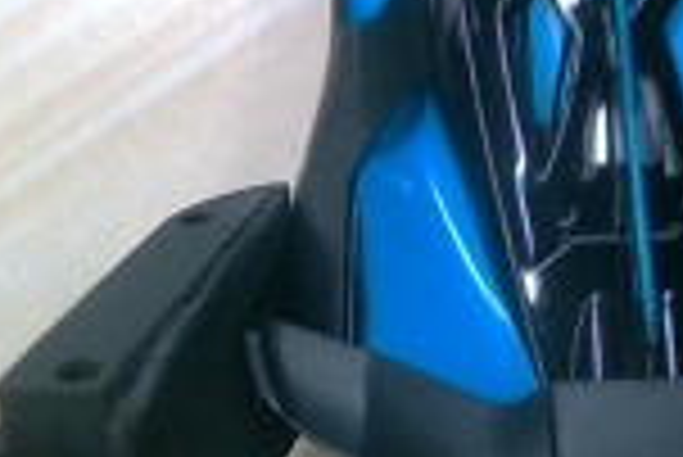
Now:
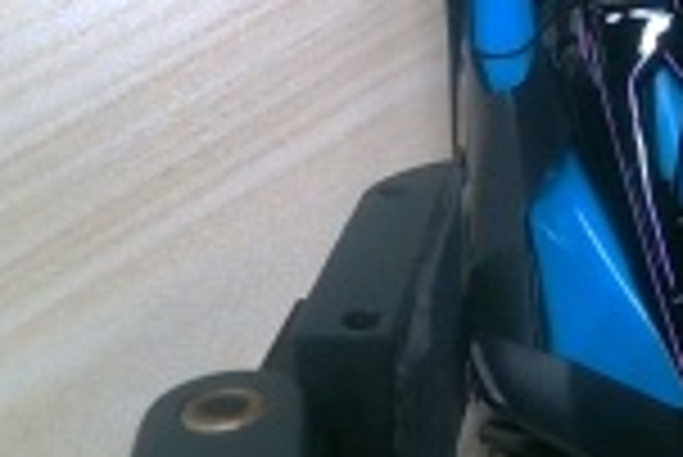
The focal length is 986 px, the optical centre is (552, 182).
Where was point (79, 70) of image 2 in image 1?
out of view
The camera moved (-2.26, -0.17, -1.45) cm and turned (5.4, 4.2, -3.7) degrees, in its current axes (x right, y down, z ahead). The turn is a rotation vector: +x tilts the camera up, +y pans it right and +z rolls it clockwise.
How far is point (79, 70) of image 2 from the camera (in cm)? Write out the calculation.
In image 1: out of view, so can't triangulate
Depth ≈ 15.0 cm
